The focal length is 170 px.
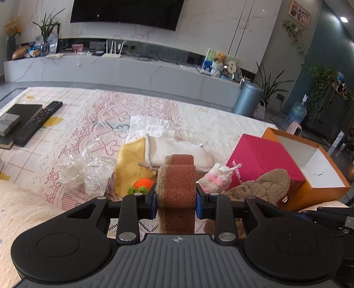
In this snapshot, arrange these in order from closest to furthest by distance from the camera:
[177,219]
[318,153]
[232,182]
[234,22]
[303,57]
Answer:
[177,219] → [232,182] → [318,153] → [234,22] → [303,57]

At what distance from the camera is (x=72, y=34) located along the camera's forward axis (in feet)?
4.553

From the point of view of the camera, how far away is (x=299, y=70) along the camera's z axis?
186.9 cm

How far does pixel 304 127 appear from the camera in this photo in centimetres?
228.7

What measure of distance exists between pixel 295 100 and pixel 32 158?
3.016 metres

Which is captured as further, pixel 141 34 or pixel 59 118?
pixel 141 34

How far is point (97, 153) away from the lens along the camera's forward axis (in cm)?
33.8

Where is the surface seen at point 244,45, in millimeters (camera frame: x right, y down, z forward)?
(817, -1197, 1701)

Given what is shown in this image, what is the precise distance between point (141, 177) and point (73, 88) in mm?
509

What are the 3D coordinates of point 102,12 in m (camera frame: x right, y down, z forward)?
(-0.773, -1.364, 1.246)

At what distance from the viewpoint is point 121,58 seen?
1.492 m

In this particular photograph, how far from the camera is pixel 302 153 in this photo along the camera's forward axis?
46.5 cm

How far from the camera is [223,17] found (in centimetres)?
147.7

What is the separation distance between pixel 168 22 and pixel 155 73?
0.591m

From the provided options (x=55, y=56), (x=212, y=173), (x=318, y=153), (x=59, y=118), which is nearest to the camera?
(x=212, y=173)

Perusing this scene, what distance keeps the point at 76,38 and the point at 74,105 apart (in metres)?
1.717

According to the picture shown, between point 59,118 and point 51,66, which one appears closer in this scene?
point 59,118

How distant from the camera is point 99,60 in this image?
1.449 meters

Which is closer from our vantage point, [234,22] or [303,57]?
[234,22]

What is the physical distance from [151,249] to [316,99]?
305.3 centimetres

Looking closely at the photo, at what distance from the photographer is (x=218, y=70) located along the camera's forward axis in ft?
5.790

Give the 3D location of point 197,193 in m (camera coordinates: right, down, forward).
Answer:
(0.015, 0.036, 0.121)

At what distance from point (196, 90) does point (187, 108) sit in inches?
49.27
